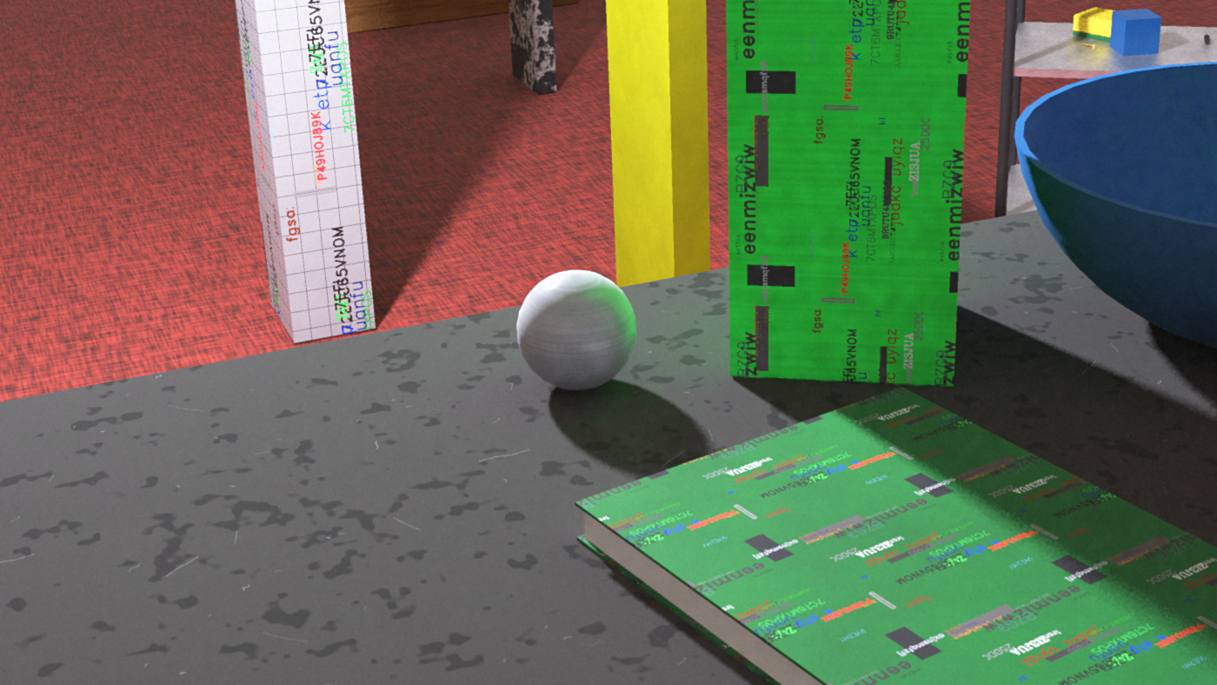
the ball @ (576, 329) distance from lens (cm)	60.6
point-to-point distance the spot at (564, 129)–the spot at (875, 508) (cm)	268.4
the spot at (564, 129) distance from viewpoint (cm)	317.5
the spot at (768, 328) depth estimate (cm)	62.4
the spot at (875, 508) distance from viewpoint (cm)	52.5
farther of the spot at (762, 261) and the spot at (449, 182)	spot at (449, 182)
